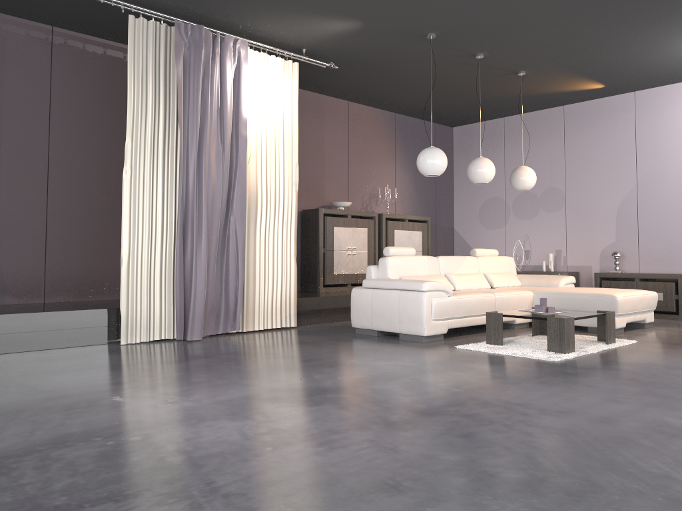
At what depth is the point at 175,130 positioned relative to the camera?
5.34m

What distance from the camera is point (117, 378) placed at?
3.58 meters

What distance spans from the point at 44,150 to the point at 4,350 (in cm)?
207

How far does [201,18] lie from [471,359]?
3940 mm

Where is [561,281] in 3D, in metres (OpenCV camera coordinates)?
(2.54, 0.63, 6.80)

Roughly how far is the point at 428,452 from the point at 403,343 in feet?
9.43

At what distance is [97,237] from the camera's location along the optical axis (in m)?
6.00

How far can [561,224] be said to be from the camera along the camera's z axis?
28.4 ft

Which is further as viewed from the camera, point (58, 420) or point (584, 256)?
point (584, 256)

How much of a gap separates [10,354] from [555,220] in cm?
719

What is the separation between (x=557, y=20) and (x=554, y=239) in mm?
3957

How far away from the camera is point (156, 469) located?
204 centimetres

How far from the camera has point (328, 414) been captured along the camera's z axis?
2.75 meters

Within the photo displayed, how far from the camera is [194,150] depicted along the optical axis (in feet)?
17.4

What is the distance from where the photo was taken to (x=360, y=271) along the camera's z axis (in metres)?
7.95

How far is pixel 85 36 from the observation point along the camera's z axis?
5.99 m

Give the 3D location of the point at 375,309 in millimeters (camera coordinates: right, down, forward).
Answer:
(327, 774, 5518)

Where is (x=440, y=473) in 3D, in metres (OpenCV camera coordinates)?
(0.34, 0.84, 2.00)

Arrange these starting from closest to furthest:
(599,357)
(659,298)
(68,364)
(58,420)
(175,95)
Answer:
(58,420) < (68,364) < (599,357) < (175,95) < (659,298)

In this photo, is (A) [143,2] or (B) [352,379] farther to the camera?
(A) [143,2]

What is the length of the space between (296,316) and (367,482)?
4.35 meters

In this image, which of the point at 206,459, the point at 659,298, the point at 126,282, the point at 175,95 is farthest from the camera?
the point at 659,298

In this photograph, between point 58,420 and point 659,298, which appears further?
point 659,298
